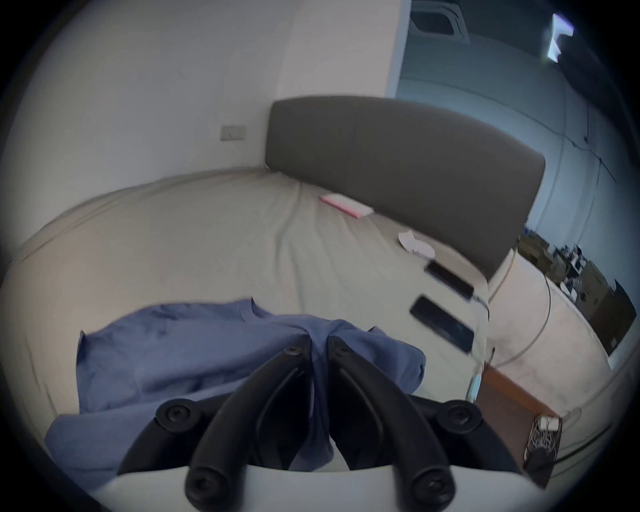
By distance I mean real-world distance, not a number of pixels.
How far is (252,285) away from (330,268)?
0.170 meters

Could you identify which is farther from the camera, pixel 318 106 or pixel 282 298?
pixel 318 106

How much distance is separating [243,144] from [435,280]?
1305 mm

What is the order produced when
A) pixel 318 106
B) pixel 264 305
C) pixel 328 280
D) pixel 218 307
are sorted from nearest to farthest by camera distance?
pixel 218 307 < pixel 264 305 < pixel 328 280 < pixel 318 106

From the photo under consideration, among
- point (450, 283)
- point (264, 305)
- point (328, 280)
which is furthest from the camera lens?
point (450, 283)

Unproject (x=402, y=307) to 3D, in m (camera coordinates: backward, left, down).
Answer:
(-0.351, -0.164, 0.102)

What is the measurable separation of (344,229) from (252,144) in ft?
3.329

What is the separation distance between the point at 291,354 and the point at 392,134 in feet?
2.482

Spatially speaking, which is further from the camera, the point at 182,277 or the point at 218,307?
the point at 182,277

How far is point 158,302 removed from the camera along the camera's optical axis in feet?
0.807

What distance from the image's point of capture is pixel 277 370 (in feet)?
0.235

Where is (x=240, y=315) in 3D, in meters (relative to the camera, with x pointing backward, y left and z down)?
(-0.263, 0.121, 0.089)

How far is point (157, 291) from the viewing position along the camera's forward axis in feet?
0.862

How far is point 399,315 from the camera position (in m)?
0.333

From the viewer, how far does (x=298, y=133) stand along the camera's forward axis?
865 mm

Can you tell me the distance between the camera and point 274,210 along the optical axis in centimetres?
61.0

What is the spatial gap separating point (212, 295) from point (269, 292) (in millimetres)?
103

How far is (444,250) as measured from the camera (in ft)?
1.877

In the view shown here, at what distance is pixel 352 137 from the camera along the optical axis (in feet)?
2.253

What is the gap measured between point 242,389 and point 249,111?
4.566 ft

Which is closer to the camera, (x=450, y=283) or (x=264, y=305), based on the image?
(x=264, y=305)

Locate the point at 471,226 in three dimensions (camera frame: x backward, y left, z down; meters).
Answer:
(-0.506, -0.512, -0.103)

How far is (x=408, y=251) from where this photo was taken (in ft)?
1.741
